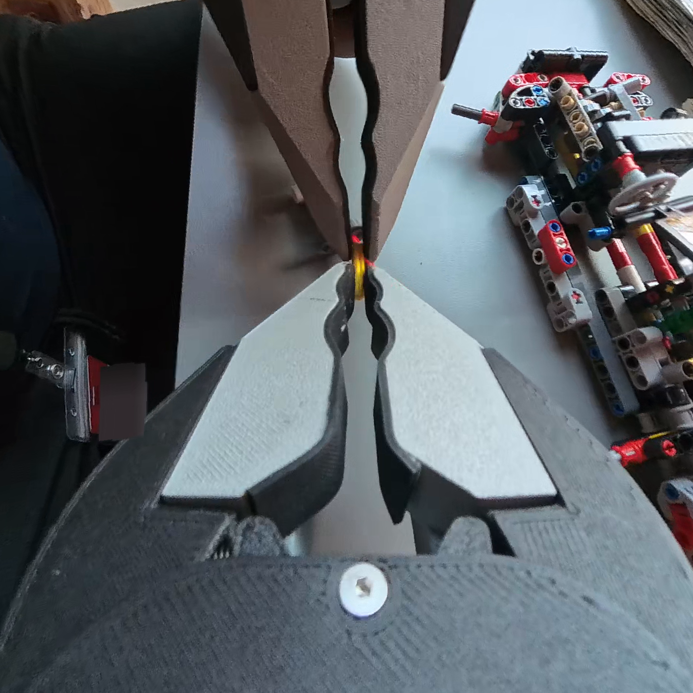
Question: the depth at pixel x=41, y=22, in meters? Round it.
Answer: Maybe 0.28 meters.

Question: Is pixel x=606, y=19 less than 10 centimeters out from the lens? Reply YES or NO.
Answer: NO

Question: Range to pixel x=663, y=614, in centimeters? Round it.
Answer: Somewhere near 5 centimeters.

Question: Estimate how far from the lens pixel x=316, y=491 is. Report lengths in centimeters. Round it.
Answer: Approximately 7 centimeters.

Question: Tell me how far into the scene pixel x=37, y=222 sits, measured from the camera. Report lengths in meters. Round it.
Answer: Approximately 0.25 meters.

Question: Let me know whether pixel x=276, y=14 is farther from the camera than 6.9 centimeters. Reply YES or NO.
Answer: YES

